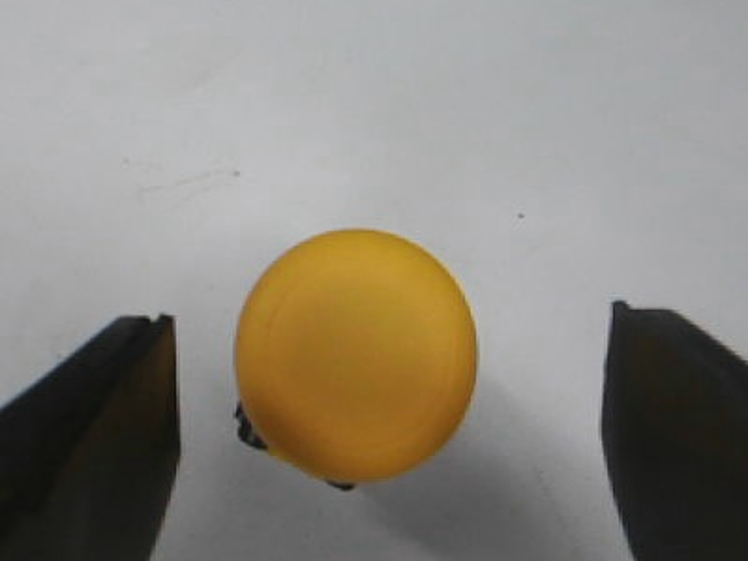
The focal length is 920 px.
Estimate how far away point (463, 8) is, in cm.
24.4
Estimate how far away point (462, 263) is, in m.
0.225
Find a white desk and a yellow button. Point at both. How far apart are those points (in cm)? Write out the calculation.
White desk: at (409, 14), depth ≈ 24.2 cm
Yellow button: at (355, 351), depth ≈ 14.3 cm
Difference across the image ≈ 6.9 cm
Depth difference = 24.2 - 14.3 = 9.9 cm
Total distance = sqrt(difference across the image^2 + depth difference^2) = sqrt(6.9^2 + 9.9^2) = 12.1 cm
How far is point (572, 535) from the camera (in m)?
0.211
